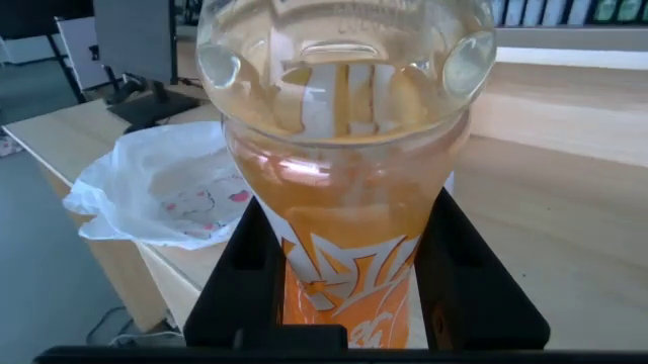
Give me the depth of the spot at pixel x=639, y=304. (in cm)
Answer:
27.9 centimetres.
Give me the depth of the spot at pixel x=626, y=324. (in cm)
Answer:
26.8 centimetres.
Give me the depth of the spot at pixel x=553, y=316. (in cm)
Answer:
28.3 centimetres.
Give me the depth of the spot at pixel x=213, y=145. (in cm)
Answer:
60.6 centimetres.
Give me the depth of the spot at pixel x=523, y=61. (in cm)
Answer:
42.6 centimetres.
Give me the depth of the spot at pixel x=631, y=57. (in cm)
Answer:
35.6 centimetres.
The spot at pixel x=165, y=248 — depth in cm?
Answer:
40.1 centimetres.
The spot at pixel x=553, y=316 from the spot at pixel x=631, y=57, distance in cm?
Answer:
30.3 centimetres.
